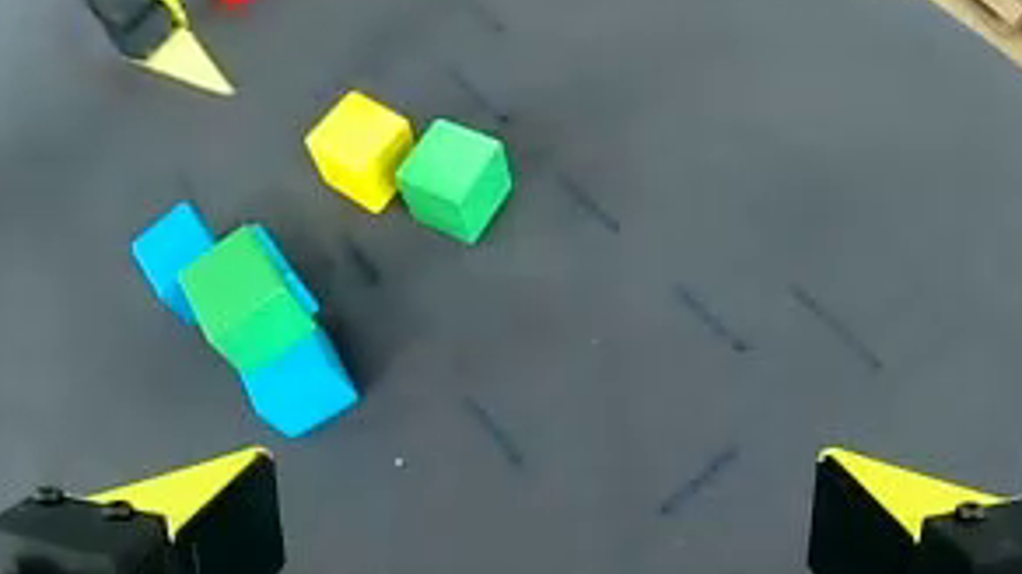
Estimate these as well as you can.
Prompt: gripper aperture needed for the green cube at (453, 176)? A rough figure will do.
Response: approx. 4 cm

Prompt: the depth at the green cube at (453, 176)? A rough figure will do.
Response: approx. 26 cm

